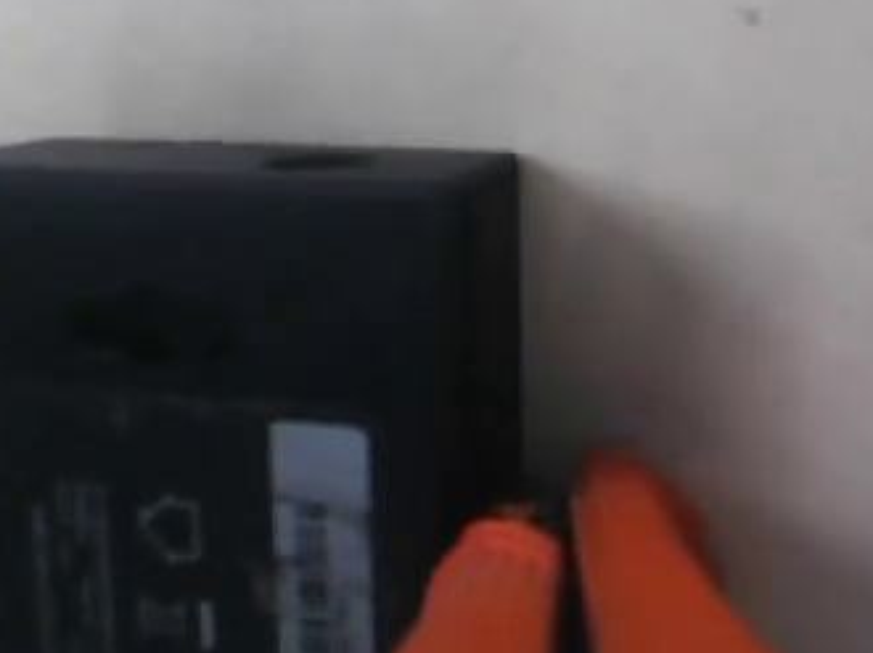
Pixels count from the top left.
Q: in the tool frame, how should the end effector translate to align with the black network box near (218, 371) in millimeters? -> 31 millimetres left, then 22 millimetres up
